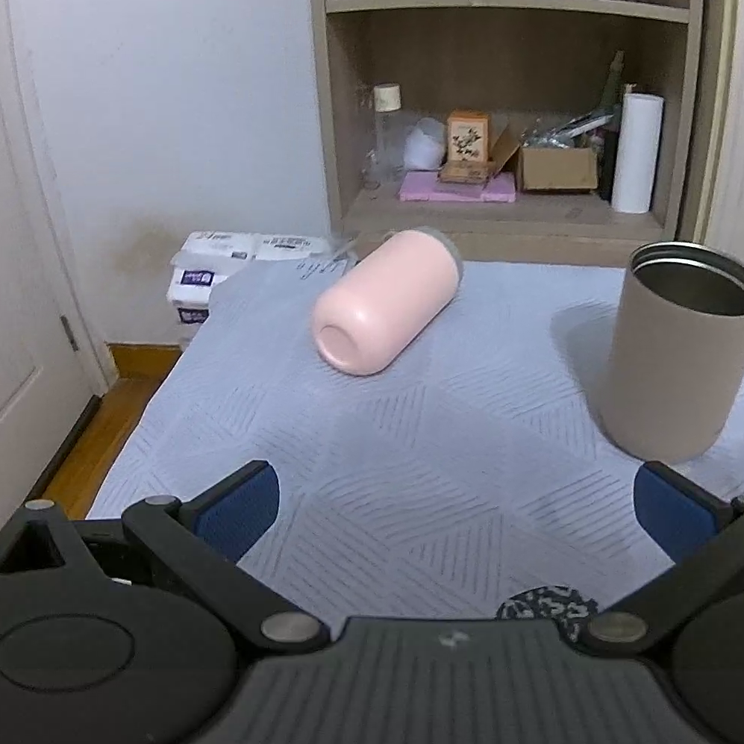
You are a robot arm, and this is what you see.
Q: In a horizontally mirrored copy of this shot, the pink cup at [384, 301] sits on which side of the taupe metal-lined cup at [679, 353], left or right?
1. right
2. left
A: 1.
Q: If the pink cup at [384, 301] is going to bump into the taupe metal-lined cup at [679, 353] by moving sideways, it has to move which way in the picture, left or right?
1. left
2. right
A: 2.
